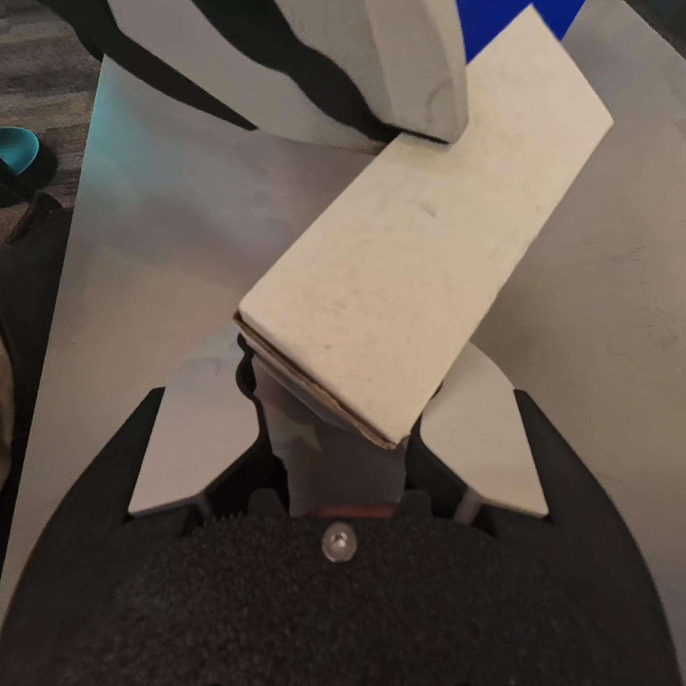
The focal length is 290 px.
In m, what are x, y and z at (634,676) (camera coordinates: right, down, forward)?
(0.040, 0.046, 0.039)

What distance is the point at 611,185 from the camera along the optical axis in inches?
9.01

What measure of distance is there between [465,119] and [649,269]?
0.222 m

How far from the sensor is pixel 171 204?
0.235 m

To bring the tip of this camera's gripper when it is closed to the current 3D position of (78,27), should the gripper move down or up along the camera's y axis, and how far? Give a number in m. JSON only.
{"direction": "up", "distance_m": 0.082}

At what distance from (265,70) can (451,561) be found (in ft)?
0.366

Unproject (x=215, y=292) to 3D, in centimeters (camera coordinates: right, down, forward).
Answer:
(-9.0, -3.6, 20.4)

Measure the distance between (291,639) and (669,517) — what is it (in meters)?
0.212

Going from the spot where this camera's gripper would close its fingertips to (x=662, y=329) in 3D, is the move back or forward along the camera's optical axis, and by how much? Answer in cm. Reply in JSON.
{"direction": "forward", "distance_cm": 4.1}

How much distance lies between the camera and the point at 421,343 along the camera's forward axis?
72 millimetres

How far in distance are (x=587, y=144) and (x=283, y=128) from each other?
9.4 centimetres

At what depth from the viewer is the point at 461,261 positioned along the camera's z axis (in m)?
0.075

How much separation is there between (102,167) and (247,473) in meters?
0.321

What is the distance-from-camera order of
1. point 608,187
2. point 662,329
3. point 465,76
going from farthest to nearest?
point 608,187, point 662,329, point 465,76

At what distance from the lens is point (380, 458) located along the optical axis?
0.163m

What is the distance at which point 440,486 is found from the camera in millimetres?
68

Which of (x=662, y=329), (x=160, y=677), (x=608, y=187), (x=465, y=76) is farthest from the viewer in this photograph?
(x=608, y=187)

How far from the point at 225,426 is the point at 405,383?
47 millimetres

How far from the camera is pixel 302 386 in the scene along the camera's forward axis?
0.085 m

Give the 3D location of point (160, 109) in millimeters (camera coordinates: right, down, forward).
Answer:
(-176, -226, 278)

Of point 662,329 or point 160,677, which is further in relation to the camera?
point 662,329

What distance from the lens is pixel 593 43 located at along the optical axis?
11.68 inches

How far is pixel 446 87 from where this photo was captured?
0.065 meters

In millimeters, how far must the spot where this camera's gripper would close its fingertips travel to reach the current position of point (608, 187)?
254

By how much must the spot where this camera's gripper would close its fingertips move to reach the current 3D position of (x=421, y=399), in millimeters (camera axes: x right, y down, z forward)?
(20, 24, -72)

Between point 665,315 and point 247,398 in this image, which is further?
point 665,315

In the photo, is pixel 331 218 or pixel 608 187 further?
pixel 608 187
